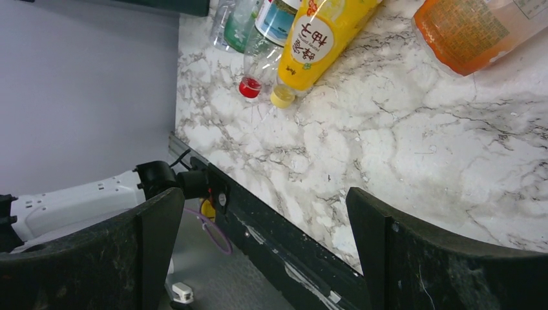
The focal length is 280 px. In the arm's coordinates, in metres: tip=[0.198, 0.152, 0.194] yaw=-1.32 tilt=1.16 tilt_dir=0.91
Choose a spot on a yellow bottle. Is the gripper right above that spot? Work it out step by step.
Yellow bottle: at (329, 22)
Spot straight below the gripper: (427, 168)
Error right in the image ~ -0.069 m
Error up in the image ~ 0.139 m
Image right, in the arm's axes = (cos(yaw), sin(yaw)) = (cos(-1.32), sin(-1.32)) = (0.248, -0.969)
Image up, in the arm's axes = (-sin(yaw), cos(yaw)) = (0.969, 0.248)
Move = error right * image right + error up * image up = -0.069 * (0.248, -0.969) + 0.139 * (0.969, 0.248) = (0.118, 0.101) m
New position = tip + move = (0.198, 0.152) + (0.118, 0.101) = (0.316, 0.253) m
Length of the move = sqrt(0.118**2 + 0.101**2) = 0.155 m
Lined up (within 0.02 m)? 0.155 >= 0.02, so no
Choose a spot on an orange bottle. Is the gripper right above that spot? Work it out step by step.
Orange bottle: at (470, 30)
Spot straight below the gripper: (427, 168)
Error right in the image ~ 0.052 m
Error up in the image ~ 0.095 m
Image right, in the arm's axes = (cos(yaw), sin(yaw)) = (cos(-1.32), sin(-1.32)) = (0.248, -0.969)
Image up, in the arm's axes = (-sin(yaw), cos(yaw)) = (0.969, 0.248)
Move = error right * image right + error up * image up = 0.052 * (0.248, -0.969) + 0.095 * (0.969, 0.248) = (0.105, -0.027) m
New position = tip + move = (0.198, 0.152) + (0.105, -0.027) = (0.303, 0.125) m
Length of the move = sqrt(0.105**2 + (-0.027)**2) = 0.108 m
Lined up (within 0.02 m)? 0.108 >= 0.02, so no
